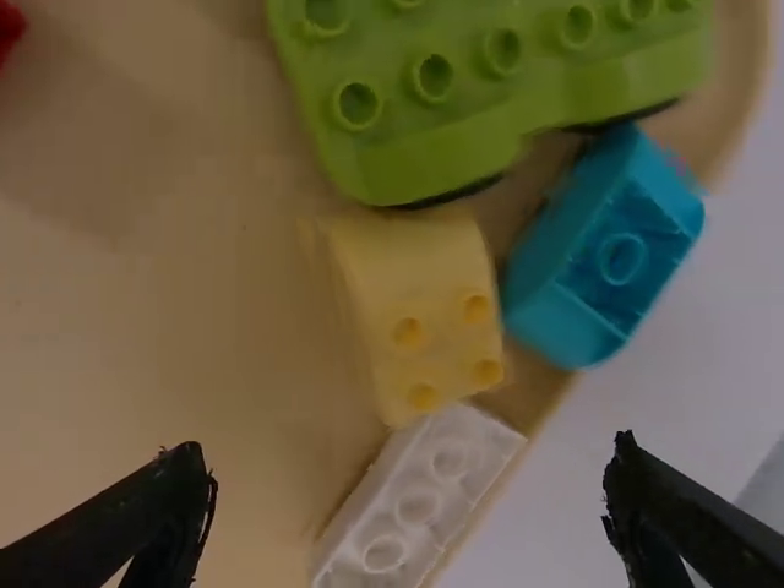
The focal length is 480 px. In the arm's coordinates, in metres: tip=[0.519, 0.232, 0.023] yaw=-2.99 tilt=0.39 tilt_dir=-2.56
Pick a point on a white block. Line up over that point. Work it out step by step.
White block: at (422, 497)
Spot straight below the gripper: (376, 423)
Error right in the picture ≈ 0.014 m
Error up in the picture ≈ -0.029 m
Picture right, in the arm's axes = (cos(yaw), sin(yaw)) = (cos(-2.99), sin(-2.99)) = (-0.989, -0.151)
Picture up, in the arm's axes = (-sin(yaw), cos(yaw)) = (0.151, -0.989)
Move = error right × picture right + error up × picture up = 0.014 × (-0.989, -0.151) + (-0.029) × (0.151, -0.989) = (-0.018, 0.027) m
Target = tip + move = (0.519, 0.232) + (-0.018, 0.027) = (0.501, 0.259) m
Length of the move = √((-0.018)² + 0.027²) = 0.032 m
Lined up before moving (within 0.02 m)? 0.032 ≥ 0.02, so no
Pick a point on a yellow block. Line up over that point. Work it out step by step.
Yellow block: at (430, 324)
Spot straight below the gripper: (376, 423)
Error right in the picture ≈ 0.012 m
Error up in the picture ≈ 0.024 m
Picture right, in the arm's axes = (cos(yaw), sin(yaw)) = (cos(-2.99), sin(-2.99)) = (-0.989, -0.151)
Picture up, in the arm's axes = (-sin(yaw), cos(yaw)) = (0.151, -0.989)
Move = error right × picture right + error up × picture up = 0.012 × (-0.989, -0.151) + 0.024 × (0.151, -0.989) = (-0.008, -0.026) m
Target = tip + move = (0.519, 0.232) + (-0.008, -0.026) = (0.511, 0.206) m
Length of the move = √((-0.008)² + (-0.026)²) = 0.027 m
Lined up before moving (within 0.02 m)? 0.027 ≥ 0.02, so no
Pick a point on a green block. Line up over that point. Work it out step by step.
Green block: at (417, 98)
Spot straight below the gripper: (376, 423)
Error right in the picture ≈ 0.008 m
Error up in the picture ≈ 0.071 m
Picture right, in the arm's axes = (cos(yaw), sin(yaw)) = (cos(-2.99), sin(-2.99)) = (-0.989, -0.151)
Picture up, in the arm's axes = (-sin(yaw), cos(yaw)) = (0.151, -0.989)
Move = error right × picture right + error up × picture up = 0.008 × (-0.989, -0.151) + 0.071 × (0.151, -0.989) = (0.003, -0.071) m
Target = tip + move = (0.519, 0.232) + (0.003, -0.071) = (0.522, 0.161) m
Length of the move = √(0.003² + (-0.071)²) = 0.071 m
Lined up before moving (within 0.02 m)? 0.071 ≥ 0.02, so no
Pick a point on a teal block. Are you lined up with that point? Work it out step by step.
Teal block: at (605, 245)
Spot straight below the gripper: (376, 423)
Error right in the picture ≈ 0.057 m
Error up in the picture ≈ 0.039 m
Picture right, in the arm's axes = (cos(yaw), sin(yaw)) = (cos(-2.99), sin(-2.99)) = (-0.989, -0.151)
Picture up, in the arm's axes = (-sin(yaw), cos(yaw)) = (0.151, -0.989)
Move = error right × picture right + error up × picture up = 0.057 × (-0.989, -0.151) + 0.039 × (0.151, -0.989) = (-0.050, -0.047) m
Target = tip + move = (0.519, 0.232) + (-0.050, -0.047) = (0.469, 0.185) m
Length of the move = √((-0.050)² + (-0.047)²) = 0.069 m
Lined up (within 0.02 m)? 0.069 ≥ 0.02, so no
